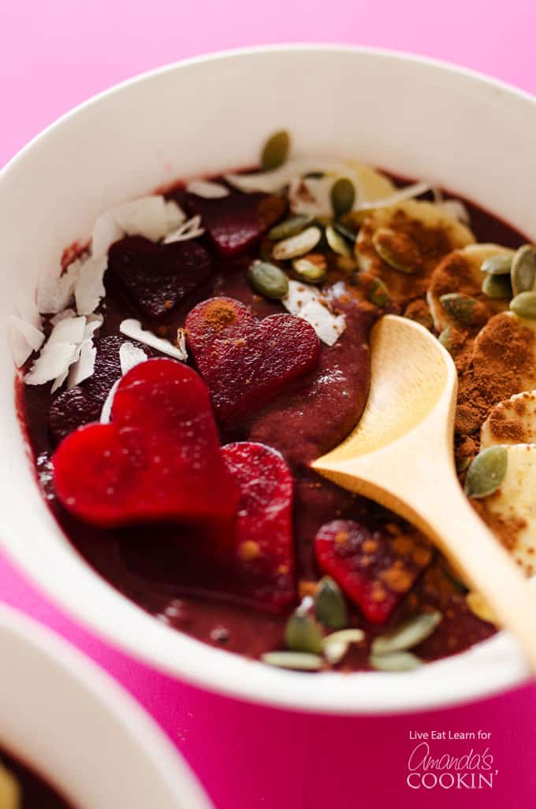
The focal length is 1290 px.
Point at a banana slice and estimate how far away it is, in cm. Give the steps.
Location: (408, 245)
Endpoints: (361, 269), (457, 220)
Span in pixels = √((457 − 361)² + (269 − 220)²) = 108 px
True span ≈ 2.9 cm
Distance from the camera = focal length × true span ÷ span in pixels = 1290 × 2.9 ÷ 108 = 34.6 cm
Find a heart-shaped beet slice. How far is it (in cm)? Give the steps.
Location: (148, 454)
Endpoints: (64, 505), (211, 417)
Span in pixels = √((211 − 64)² + (505 − 417)²) = 171 px
True span ≈ 3.8 cm
Distance from the camera = focal length × true span ÷ span in pixels = 1290 × 3.8 ÷ 171 = 28.7 cm
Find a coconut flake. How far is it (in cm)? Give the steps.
Location: (135, 221)
Endpoints: (91, 236), (180, 208)
Span in pixels = √((180 − 91)² + (236 − 208)²) = 93 px
True span ≈ 2.5 cm
Distance from the camera = focal length × true span ÷ span in pixels = 1290 × 2.5 ÷ 93 = 34.7 cm
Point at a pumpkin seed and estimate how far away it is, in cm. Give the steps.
Location: (407, 633)
Endpoints: (371, 652), (442, 616)
Span in pixels = √((442 − 371)² + (652 − 616)²) = 80 px
True span ≈ 1.7 cm
Distance from the camera = focal length × true span ÷ span in pixels = 1290 × 1.7 ÷ 80 = 27.4 cm
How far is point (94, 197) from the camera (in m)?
0.336
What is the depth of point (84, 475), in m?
0.283
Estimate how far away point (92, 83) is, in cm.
39.5
